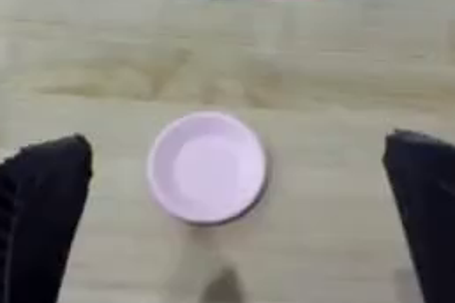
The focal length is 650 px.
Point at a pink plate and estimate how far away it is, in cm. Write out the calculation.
Location: (207, 166)
Edges: (147, 168), (268, 168)
Apparent size = 268 − 147 = 121 px
True size ≈ 8.2 cm
Depth = focal length × true size ÷ apparent size = 650 × 8.2 ÷ 121 = 44.0 cm
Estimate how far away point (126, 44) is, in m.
0.49
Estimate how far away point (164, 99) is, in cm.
46.9
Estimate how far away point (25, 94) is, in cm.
47.3
